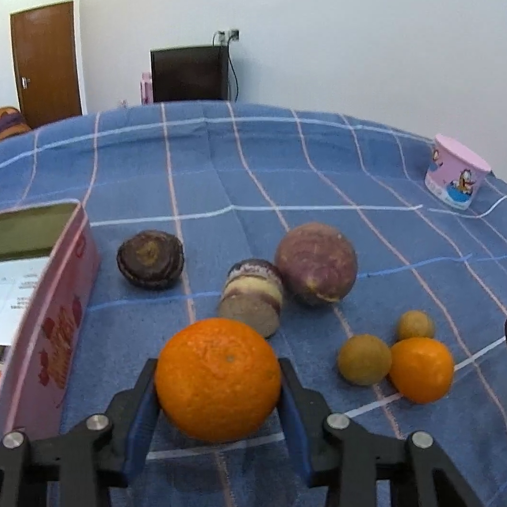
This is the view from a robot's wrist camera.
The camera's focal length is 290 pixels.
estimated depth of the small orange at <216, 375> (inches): 3.5
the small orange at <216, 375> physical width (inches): 1.7
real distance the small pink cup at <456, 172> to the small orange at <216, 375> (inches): 17.0
